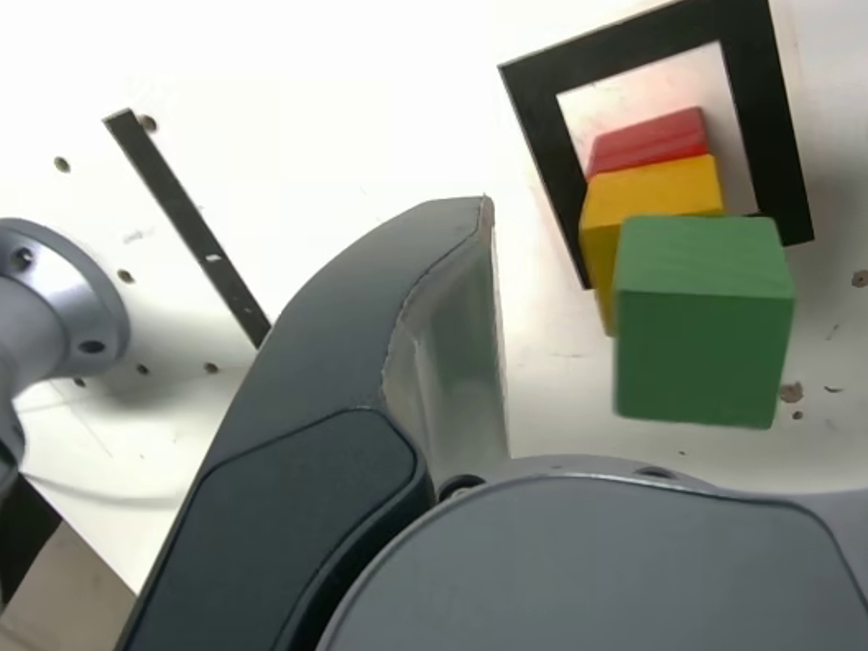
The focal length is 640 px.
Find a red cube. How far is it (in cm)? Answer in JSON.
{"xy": [648, 140], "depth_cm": 22.9}
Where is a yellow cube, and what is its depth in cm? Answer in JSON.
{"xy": [643, 204], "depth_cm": 19.2}
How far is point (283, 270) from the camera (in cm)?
32.6
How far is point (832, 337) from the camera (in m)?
0.275
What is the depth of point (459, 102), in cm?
26.0
